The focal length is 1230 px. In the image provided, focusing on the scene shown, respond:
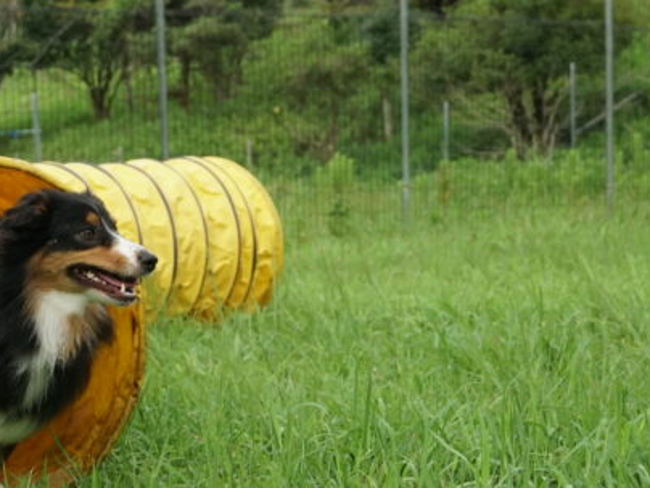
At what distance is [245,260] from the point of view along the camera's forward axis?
6.02 metres

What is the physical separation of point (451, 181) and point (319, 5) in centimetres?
1269

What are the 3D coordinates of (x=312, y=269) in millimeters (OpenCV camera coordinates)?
(-80, 162, 7713)

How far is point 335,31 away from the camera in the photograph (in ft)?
46.2

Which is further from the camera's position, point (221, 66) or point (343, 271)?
point (221, 66)

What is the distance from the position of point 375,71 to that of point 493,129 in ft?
9.22

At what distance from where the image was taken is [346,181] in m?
11.5

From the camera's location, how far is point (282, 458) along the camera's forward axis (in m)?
3.14

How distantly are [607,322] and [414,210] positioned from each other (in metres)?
6.36

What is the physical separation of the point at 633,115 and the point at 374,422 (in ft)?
56.6

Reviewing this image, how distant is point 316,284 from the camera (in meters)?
6.80

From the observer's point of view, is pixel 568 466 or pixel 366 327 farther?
pixel 366 327

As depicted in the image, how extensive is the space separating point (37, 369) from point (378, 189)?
8053 mm

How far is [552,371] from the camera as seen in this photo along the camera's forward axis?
4.09 m

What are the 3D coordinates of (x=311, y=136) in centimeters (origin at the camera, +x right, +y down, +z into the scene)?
(-15, -112, 1286)

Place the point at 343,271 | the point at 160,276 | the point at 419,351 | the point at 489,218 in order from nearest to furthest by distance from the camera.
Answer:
the point at 419,351 → the point at 160,276 → the point at 343,271 → the point at 489,218

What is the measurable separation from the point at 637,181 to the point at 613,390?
10.2 meters

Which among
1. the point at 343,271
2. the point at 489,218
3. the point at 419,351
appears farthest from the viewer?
the point at 489,218

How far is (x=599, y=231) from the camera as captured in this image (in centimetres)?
906

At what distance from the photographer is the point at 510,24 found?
15944 millimetres

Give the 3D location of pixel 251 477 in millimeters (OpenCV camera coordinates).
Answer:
(-185, 590, 3084)

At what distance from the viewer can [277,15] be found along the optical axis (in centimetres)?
1146

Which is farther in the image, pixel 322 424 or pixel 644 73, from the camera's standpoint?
pixel 644 73
